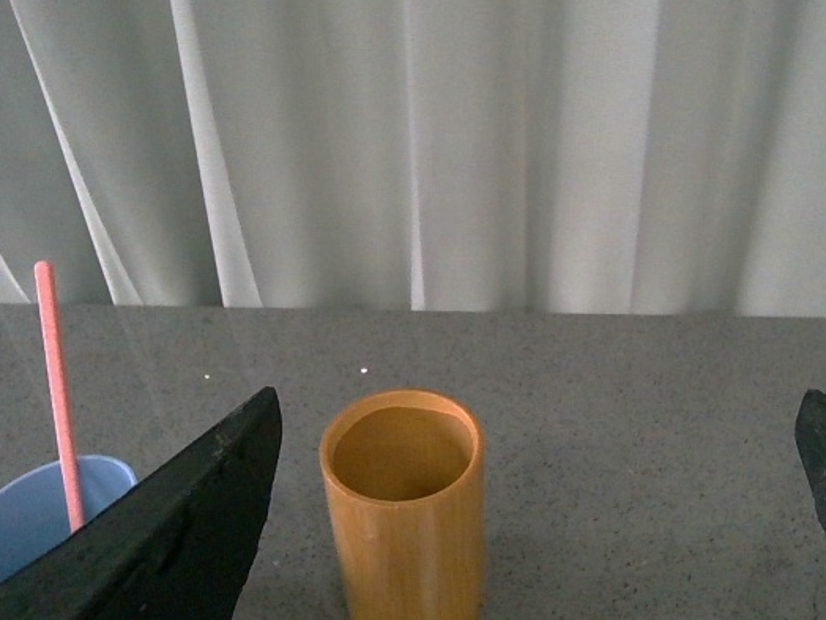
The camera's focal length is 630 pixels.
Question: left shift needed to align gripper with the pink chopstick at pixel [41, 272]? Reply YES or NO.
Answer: YES.

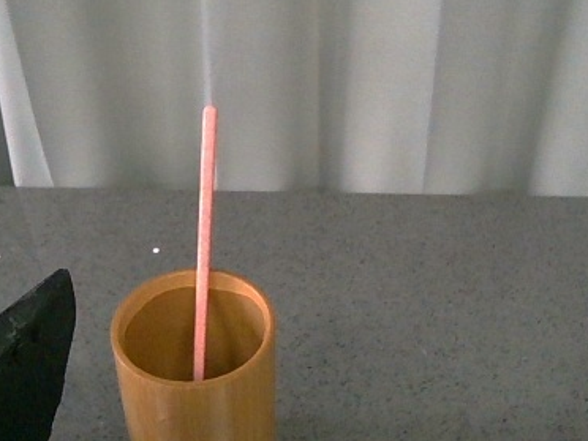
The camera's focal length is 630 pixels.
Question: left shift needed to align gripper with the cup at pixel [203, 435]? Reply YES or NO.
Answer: YES.

